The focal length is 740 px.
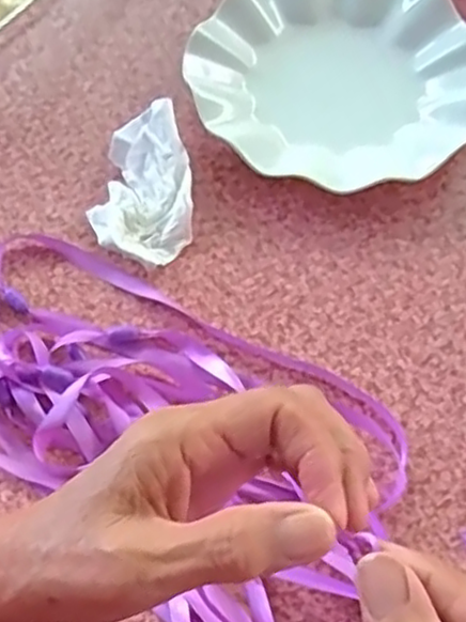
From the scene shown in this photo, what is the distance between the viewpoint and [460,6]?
53.1cm

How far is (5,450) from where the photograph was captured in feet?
1.244

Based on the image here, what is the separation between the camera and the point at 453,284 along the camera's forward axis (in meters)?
0.431

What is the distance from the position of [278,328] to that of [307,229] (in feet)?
0.226

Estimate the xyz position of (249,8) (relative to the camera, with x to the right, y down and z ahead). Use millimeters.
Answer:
(10, -200, 508)

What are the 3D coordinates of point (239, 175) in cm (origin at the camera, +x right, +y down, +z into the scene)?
(0.4, -8.3, 46.5)

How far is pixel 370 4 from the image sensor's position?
514mm

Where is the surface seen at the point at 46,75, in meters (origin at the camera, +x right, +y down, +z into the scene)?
(-0.124, -0.155, 0.500)

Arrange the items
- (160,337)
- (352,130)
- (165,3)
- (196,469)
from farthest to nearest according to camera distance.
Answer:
(165,3) → (352,130) → (160,337) → (196,469)

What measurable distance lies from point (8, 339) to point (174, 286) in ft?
0.320

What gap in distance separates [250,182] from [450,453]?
0.655ft

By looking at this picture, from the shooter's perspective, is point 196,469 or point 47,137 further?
point 47,137

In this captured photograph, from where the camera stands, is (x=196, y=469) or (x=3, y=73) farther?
(x=3, y=73)

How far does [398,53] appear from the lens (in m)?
0.503

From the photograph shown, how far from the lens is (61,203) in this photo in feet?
1.495

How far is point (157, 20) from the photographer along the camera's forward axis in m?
0.529

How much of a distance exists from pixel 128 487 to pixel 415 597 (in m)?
0.095

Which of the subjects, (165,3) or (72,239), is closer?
(72,239)

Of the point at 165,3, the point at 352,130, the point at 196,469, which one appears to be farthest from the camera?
the point at 165,3

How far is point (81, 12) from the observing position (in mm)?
532

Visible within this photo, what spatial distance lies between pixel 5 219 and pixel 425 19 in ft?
0.983

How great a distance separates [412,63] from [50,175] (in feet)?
0.801

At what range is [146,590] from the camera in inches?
8.82
